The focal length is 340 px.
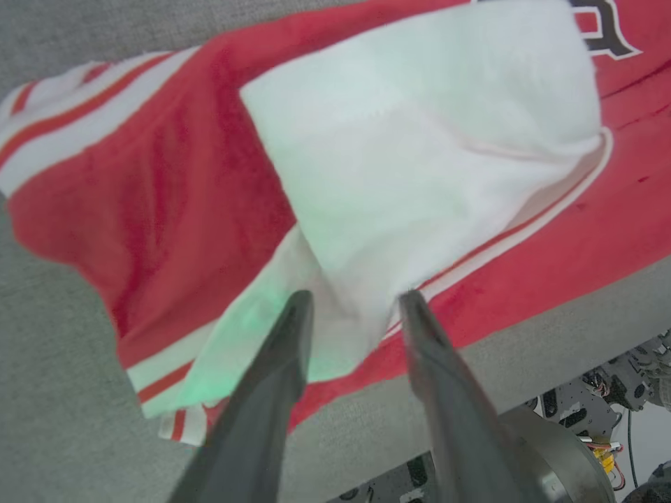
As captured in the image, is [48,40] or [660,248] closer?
[48,40]

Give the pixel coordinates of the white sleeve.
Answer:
(406, 140)

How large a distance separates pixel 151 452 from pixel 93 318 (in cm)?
7.0

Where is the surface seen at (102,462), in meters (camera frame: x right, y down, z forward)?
(-0.102, 0.093, 0.157)

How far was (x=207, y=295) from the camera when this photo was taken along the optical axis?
0.491 feet

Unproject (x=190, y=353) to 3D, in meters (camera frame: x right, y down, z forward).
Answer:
(-0.061, 0.043, 0.151)

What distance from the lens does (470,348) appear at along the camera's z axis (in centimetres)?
19.2

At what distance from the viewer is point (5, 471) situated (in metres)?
0.148

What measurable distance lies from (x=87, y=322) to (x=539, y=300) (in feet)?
0.719

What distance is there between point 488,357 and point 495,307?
0.034m

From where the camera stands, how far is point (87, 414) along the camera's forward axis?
0.485ft

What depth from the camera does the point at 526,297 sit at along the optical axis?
0.187 m

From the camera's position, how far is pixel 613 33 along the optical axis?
0.145 meters

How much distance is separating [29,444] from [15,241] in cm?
8.6

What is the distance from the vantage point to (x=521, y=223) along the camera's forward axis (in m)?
0.165

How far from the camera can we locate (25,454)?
0.484 feet

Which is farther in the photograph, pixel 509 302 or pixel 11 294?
pixel 509 302
